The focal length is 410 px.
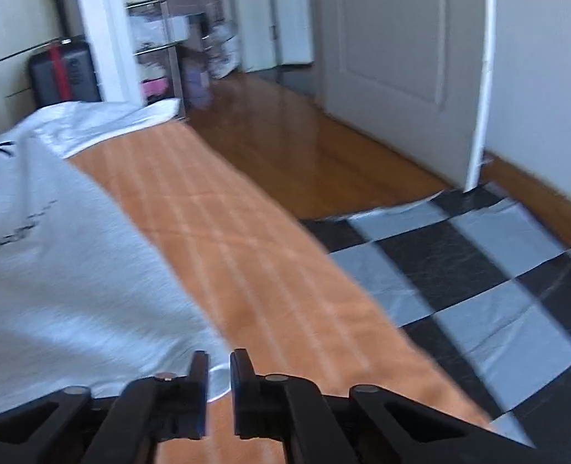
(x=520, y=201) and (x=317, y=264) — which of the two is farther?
(x=520, y=201)

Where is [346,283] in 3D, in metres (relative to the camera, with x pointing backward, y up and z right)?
(-0.305, -0.038, 0.046)

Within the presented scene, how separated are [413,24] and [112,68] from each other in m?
0.994

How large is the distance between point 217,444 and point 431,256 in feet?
2.931

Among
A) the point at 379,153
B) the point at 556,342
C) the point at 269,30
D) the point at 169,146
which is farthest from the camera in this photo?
the point at 269,30

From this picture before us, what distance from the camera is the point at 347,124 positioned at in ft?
5.453

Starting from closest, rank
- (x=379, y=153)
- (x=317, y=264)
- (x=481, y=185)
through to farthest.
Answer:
(x=317, y=264) → (x=481, y=185) → (x=379, y=153)

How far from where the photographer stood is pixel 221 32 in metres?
2.276

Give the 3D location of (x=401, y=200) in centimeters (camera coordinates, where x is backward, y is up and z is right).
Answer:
(-117.9, 9.4, 34.1)

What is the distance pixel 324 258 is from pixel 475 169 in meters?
1.024

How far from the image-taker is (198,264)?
289mm

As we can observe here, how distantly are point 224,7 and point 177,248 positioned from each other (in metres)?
2.515

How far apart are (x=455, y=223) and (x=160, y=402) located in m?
1.118

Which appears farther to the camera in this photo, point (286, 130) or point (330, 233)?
point (286, 130)

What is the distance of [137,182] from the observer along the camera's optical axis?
38.7cm

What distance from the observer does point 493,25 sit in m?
0.939

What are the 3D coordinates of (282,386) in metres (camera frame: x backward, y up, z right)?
(-0.091, -0.036, 0.000)

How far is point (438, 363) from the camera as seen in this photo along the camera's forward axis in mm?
722

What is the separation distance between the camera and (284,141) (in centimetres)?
157.2

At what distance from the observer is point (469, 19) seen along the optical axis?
38.26 inches

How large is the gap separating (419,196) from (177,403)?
1197 millimetres

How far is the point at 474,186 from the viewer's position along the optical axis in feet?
3.970

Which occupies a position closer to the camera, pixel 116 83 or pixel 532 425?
pixel 532 425
